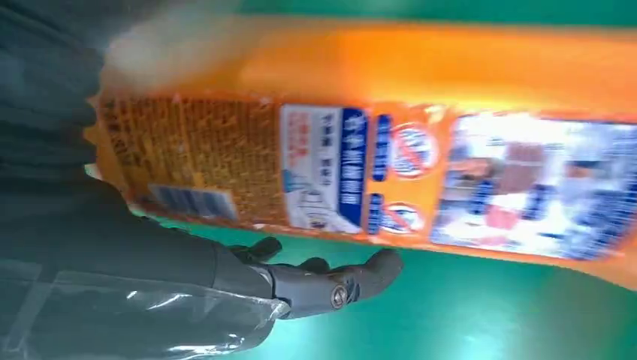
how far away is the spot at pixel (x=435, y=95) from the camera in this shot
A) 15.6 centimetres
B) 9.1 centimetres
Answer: B)
